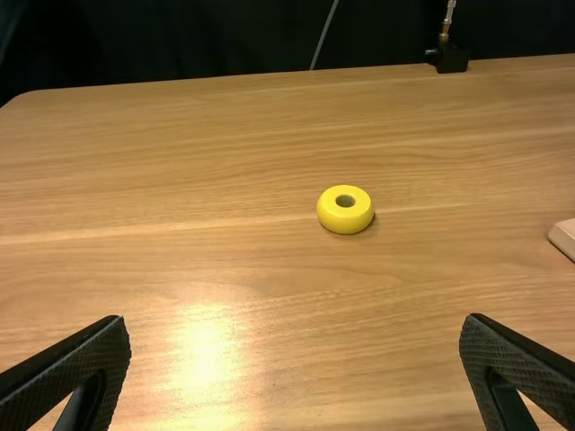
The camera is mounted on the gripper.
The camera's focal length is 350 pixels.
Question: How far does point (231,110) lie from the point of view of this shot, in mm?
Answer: Depth: 477 millimeters.

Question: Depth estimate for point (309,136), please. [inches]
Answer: Somewhere near 16.5 inches.

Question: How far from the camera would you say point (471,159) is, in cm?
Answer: Maybe 36.9 centimeters.

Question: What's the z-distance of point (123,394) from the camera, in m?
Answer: About 0.205 meters.

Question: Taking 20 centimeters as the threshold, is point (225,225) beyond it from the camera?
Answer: yes

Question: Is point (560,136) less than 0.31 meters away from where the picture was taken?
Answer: no

